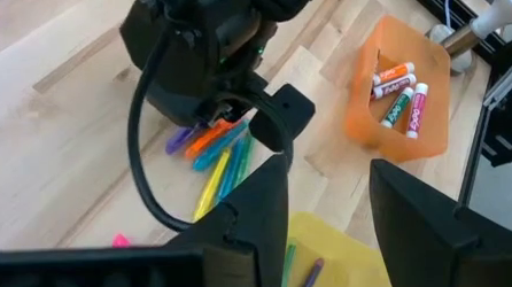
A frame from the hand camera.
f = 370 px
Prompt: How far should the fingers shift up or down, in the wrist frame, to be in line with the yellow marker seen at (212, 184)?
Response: Down: 14.8 centimetres

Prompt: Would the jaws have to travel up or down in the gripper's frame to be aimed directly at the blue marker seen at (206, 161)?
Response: Down

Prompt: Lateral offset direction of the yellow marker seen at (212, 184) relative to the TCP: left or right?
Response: Left

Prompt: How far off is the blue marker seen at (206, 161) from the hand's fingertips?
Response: About 30.5 centimetres

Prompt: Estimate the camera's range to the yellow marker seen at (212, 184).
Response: About 38.4 centimetres

